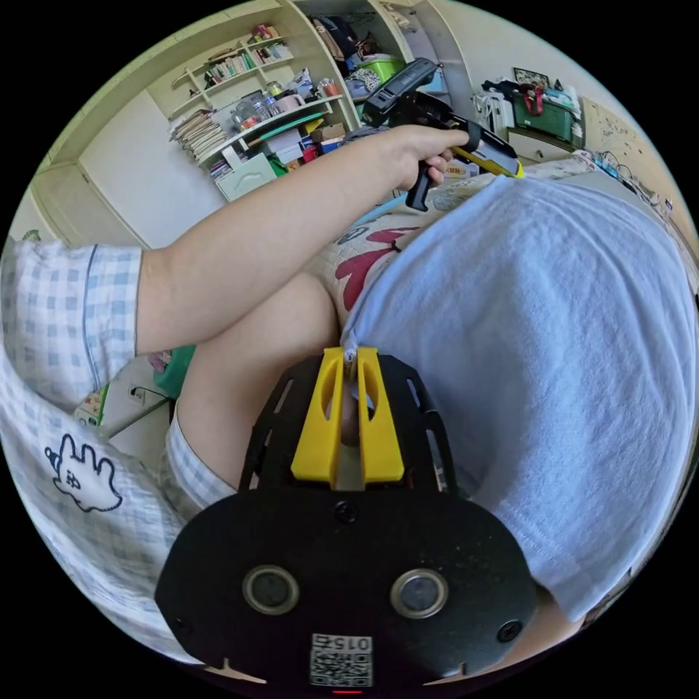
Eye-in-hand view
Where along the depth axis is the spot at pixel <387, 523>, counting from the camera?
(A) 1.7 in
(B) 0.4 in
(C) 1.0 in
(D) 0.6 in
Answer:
(A)
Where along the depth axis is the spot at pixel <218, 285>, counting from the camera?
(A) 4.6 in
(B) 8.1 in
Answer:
(A)
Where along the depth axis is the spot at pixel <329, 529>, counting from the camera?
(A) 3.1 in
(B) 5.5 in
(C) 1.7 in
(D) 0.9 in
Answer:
(C)
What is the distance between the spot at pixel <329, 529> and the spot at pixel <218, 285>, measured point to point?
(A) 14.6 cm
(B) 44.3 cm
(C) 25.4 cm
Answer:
(A)
